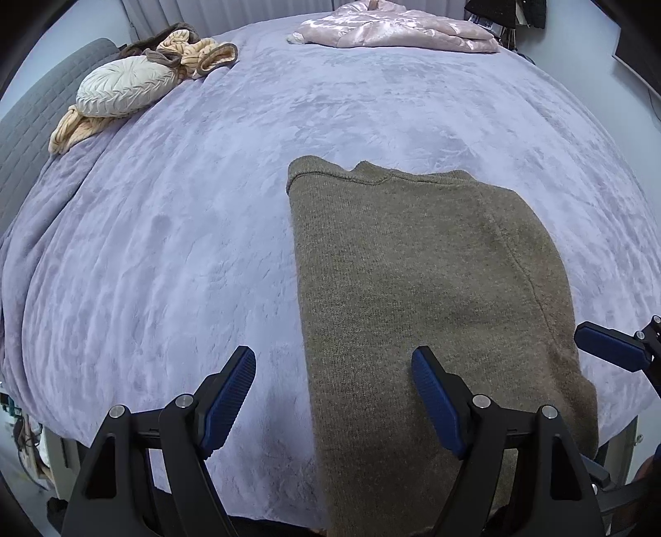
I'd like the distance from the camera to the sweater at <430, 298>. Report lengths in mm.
Maybe 139 millimeters.
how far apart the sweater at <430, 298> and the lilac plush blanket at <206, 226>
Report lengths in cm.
Around 19 centimeters.
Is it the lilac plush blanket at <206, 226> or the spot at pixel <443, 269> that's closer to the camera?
The spot at pixel <443, 269> is in front.
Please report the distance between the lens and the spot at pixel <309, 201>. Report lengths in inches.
Somewhere near 7 inches.
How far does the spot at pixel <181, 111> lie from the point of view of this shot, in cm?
Around 32 centimeters.
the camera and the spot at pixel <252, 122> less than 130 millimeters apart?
no
